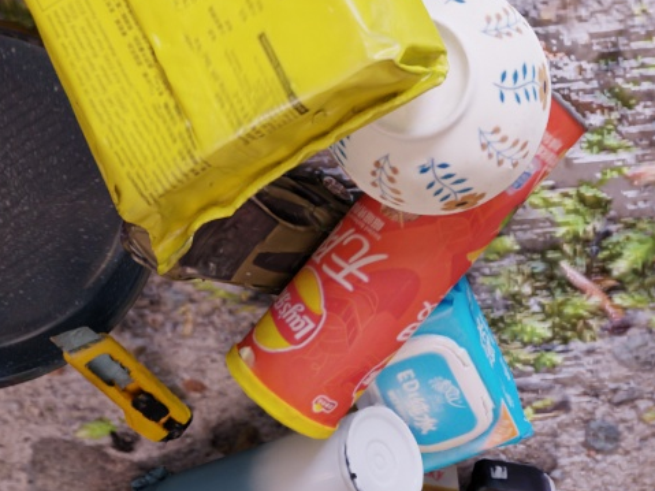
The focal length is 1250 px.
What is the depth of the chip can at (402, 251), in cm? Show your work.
Edges: (554, 96), (279, 422)
Physical span across the view ≈ 22.2 cm
Span in pixels = √((554 - 279)² + (422 - 96)²) = 426 px
Distance from the camera = focal length × physical span / span in pixels = 1250 × 22.2 / 426 = 65.1 cm
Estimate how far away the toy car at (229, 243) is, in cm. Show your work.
Edges: (134, 259), (349, 191)
Physical span across the view ≈ 11.8 cm
Span in pixels = √((349 - 134)² + (259 - 191)²) = 225 px
Distance from the camera = focal length × physical span / span in pixels = 1250 × 11.8 / 225 = 65.6 cm
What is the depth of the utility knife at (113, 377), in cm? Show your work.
Edges: (71, 329), (179, 437)
Physical span across the view ≈ 8.8 cm
Span in pixels = √((179 - 71)² + (437 - 329)²) = 153 px
Distance from the camera = focal length × physical span / span in pixels = 1250 × 8.8 / 153 = 71.9 cm
